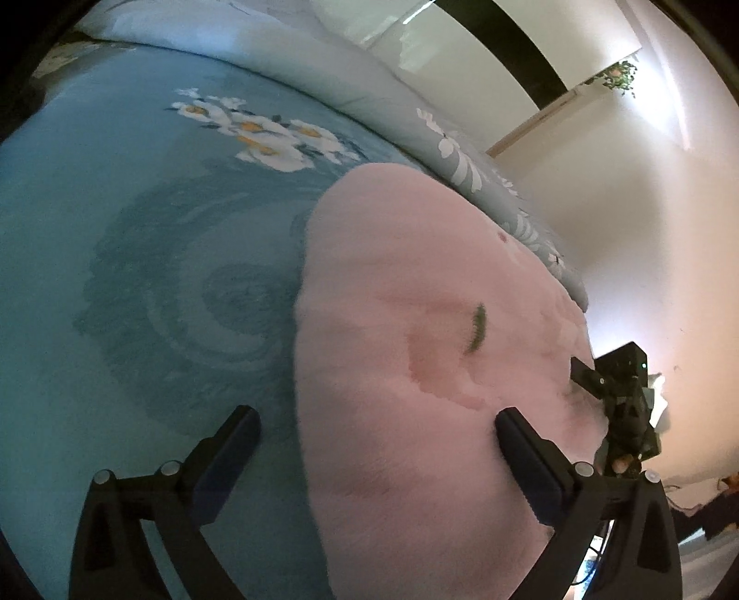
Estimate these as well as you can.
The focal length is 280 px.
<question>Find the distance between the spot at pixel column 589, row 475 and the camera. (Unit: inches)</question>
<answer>Its depth is about 2.4 inches.</answer>
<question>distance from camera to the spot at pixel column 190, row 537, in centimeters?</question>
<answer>About 4.0 centimeters from the camera.</answer>
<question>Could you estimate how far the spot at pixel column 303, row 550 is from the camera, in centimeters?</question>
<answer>That's 9.6 centimeters.</answer>
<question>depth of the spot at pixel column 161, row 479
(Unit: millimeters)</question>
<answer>The camera is 56 millimeters from the spot at pixel column 161, row 479.</answer>
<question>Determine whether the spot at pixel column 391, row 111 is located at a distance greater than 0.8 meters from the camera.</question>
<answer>nope</answer>
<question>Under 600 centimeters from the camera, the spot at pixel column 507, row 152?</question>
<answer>yep</answer>
